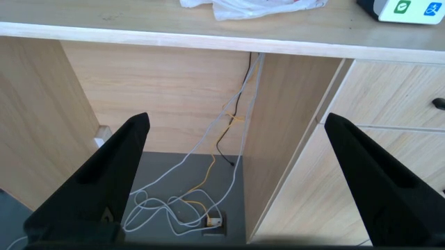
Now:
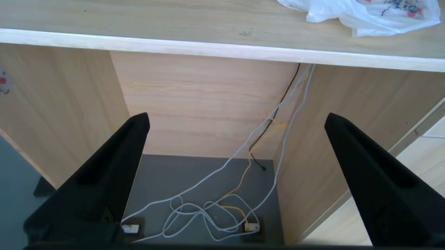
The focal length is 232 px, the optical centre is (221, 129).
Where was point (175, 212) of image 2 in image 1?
[138, 206]
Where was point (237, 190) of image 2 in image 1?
[202, 185]
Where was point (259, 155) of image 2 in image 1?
[226, 150]
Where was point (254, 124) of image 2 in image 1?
[218, 119]
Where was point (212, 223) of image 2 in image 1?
[174, 217]
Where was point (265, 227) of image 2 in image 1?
[227, 222]
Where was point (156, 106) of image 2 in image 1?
[118, 102]
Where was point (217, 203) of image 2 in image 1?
[182, 198]
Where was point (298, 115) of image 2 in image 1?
[255, 109]
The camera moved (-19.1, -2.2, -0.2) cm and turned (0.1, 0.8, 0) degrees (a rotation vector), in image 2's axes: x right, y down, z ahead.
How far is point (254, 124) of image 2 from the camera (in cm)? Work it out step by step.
Same point in image 1: (218, 119)
Lens distortion: small
Without the rotation = (218, 119) rotated by (-0.1, -0.8, 0) degrees = (215, 119)
Disparity in x = 215 - 254 = -39 px
Pixels from centre = 215 - 221 = -6 px
Depth = (focal length · move right - pixels from centre · move ahead) / disparity = (232 · (-19.1) - (-6) · (-0.2)) / (-39) = (-4431.2 - 1.2) / (-39) = -4432.4 / (-39) = 113.7 cm
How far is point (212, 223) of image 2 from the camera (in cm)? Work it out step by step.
Same point in image 1: (174, 217)
Lens distortion: small
Without the rotation = (174, 217) rotated by (-0.1, -0.8, 0) degrees = (171, 218)
Disparity in x = 171 - 212 = -41 px
Pixels from centre = 171 - 221 = -50 px
Depth = (focal length · move right - pixels from centre · move ahead) / disparity = (232 · (-19.1) - (-50) · (-0.2)) / (-41) = (-4431.2 - 10) / (-41) = -4441.2 / (-41) = 108.3 cm
